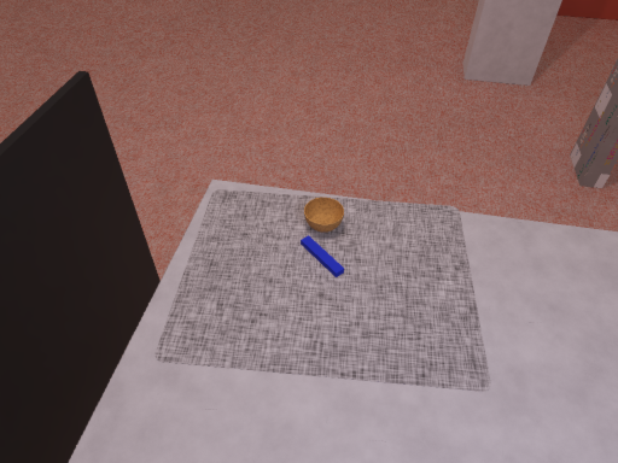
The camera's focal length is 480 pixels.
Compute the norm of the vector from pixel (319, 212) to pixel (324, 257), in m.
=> 0.128 m
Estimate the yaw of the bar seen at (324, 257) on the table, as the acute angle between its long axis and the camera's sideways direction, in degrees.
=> 52 degrees
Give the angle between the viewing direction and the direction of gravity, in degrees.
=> 44 degrees
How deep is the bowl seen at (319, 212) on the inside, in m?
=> 0.033 m
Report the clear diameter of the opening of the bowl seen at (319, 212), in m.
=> 0.077 m
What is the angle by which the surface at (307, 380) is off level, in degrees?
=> 1 degree
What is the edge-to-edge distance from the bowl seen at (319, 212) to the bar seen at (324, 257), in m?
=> 0.018 m
